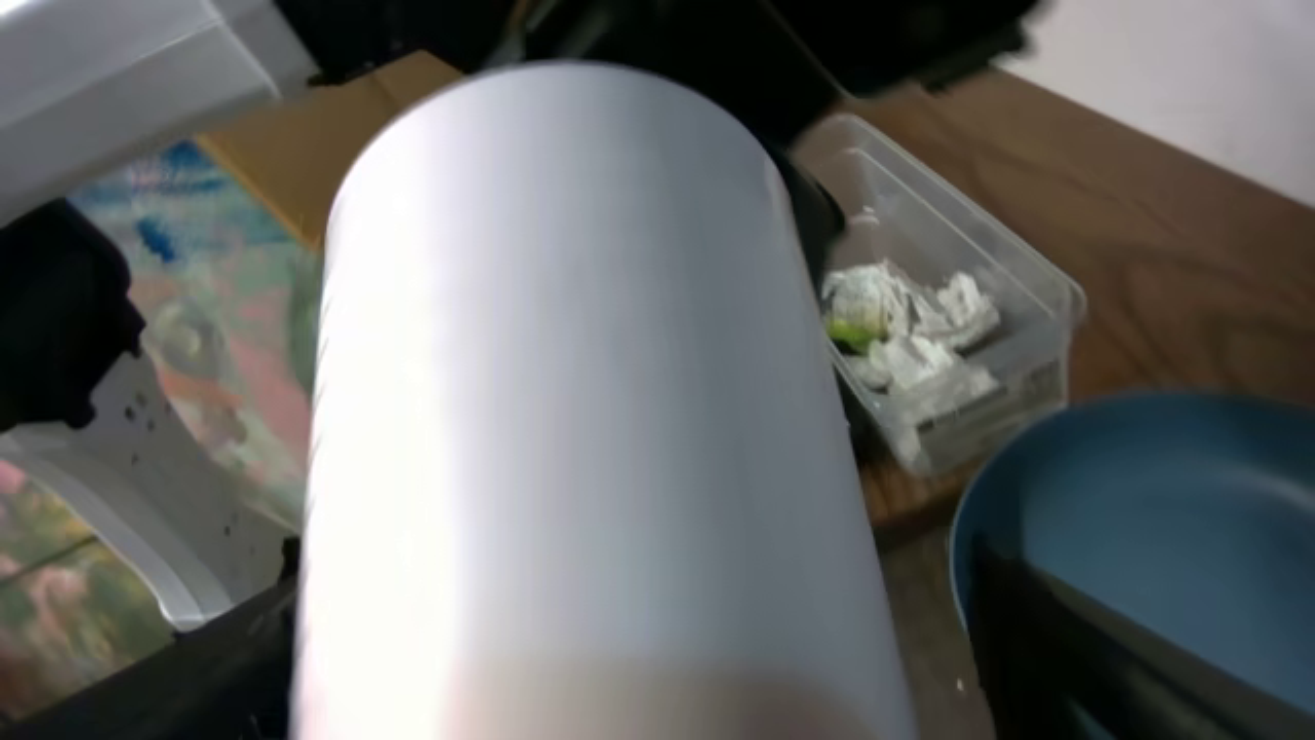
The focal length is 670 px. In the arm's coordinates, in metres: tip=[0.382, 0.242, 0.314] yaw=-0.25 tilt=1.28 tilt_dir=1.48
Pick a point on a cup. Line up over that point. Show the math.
Cup: pixel (576, 412)
Going straight down, the gripper lands at: (649, 611)
Error right in the image ≈ 0.013 m, ignoring height (the point only appears left of the landing spot because of the viewpoint)
Error up in the image ≈ -0.001 m
Image right, in the arm's axes = (cos(yaw), sin(yaw)) = (cos(-0.25), sin(-0.25)) = (0.969, -0.247)
Image up, in the arm's axes = (-sin(yaw), cos(yaw)) = (0.247, 0.969)
Move = error right · image right + error up · image up = 0.013 · (0.969, -0.247) + (-0.001) · (0.247, 0.969) = (0.012, -0.004) m
New position = tip + move = (0.382, 0.242) + (0.012, -0.004) = (0.394, 0.238) m
Length of the move = √(0.012² + (-0.004)²) = 0.013 m
Already lined up (within 0.02 m)? 0.013 < 0.02, so yes
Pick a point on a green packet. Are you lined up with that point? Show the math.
Green packet: pixel (851, 331)
Going straight down, the gripper lands at: (649, 611)
Error right in the image ≈ 0.022 m
Error up in the image ≈ 0.342 m
Image right, in the arm's axes = (cos(yaw), sin(yaw)) = (cos(-0.25), sin(-0.25)) = (0.969, -0.247)
Image up, in the arm's axes = (-sin(yaw), cos(yaw)) = (0.247, 0.969)
Move = error right · image right + error up · image up = 0.022 · (0.969, -0.247) + 0.342 · (0.247, 0.969) = (0.106, 0.326) m
New position = tip + move = (0.382, 0.242) + (0.106, 0.326) = (0.488, 0.568) m
Length of the move = √(0.106² + 0.326²) = 0.343 m
Lined up (within 0.02 m)? 0.343 ≥ 0.02, so no
